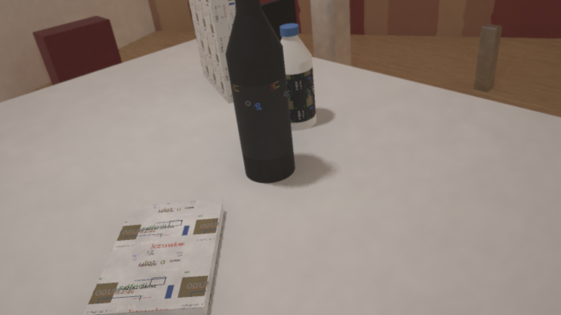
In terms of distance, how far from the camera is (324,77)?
0.996 meters

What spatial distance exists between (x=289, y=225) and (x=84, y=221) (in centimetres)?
28.5

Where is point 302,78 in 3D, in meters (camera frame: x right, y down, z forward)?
(0.035, -0.128, 0.752)

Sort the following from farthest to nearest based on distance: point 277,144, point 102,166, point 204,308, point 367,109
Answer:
point 367,109 → point 102,166 → point 277,144 → point 204,308

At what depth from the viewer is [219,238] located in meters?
0.568

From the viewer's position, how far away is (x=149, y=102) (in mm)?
977

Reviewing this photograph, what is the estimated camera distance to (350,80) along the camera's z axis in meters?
0.967

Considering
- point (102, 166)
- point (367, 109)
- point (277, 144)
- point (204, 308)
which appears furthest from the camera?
point (367, 109)

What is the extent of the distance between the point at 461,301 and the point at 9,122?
929 mm

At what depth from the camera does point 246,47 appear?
1.869 ft

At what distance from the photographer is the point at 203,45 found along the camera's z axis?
39.11 inches

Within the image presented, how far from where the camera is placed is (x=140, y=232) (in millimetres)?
566

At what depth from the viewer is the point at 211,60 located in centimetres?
95.6

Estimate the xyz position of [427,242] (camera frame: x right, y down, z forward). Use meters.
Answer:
(0.168, 0.098, 0.528)

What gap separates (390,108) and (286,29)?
244 millimetres

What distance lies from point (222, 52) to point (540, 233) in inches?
23.98

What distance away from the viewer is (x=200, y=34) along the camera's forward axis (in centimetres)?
98.9

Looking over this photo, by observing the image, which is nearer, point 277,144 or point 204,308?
point 204,308

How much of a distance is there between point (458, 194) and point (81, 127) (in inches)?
27.69

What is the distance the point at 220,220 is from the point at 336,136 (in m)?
0.272

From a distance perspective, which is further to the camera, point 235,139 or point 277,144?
point 235,139

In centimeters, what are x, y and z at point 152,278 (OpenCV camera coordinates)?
(-13.8, 13.1, 49.4)
